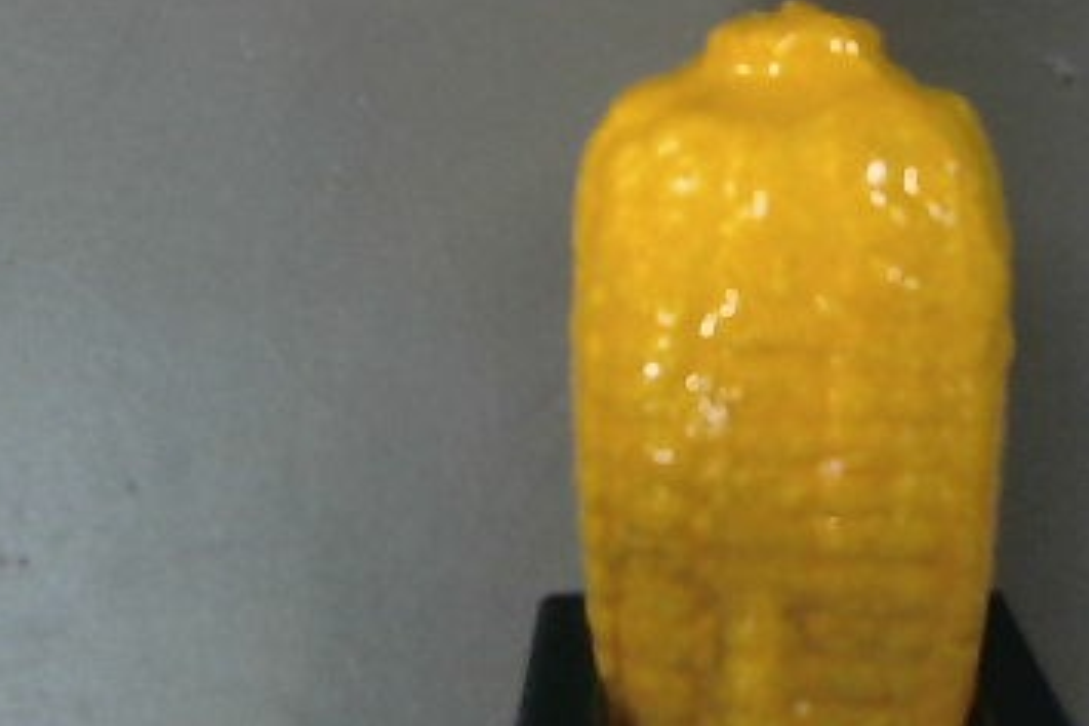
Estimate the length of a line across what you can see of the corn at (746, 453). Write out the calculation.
True size: about 4.1 cm
Endpoints: (576, 453), (1004, 453)
Size in the image = 1004 - 576 = 428 px
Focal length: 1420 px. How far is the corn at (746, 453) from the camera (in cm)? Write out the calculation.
Depth = focal length * true size / size in the image = 1420 * 4.1 / 428 = 13.6 cm
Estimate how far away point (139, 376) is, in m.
0.170
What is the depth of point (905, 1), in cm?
16.4
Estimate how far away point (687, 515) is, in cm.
13.0
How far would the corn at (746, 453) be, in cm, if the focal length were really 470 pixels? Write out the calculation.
Depth = focal length * true size / size in the image = 470 * 4.1 / 428 = 4.5 cm
